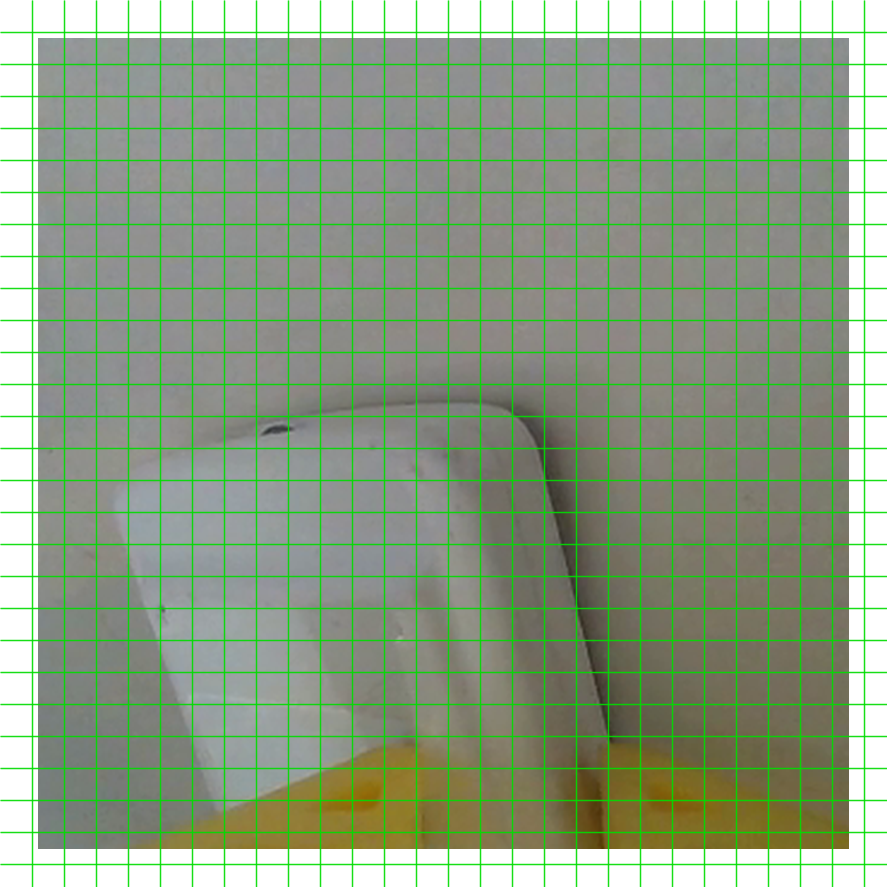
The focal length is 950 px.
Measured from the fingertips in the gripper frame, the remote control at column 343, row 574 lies 0.6 inches left, 1.0 inches up and 0.0 inches forward.
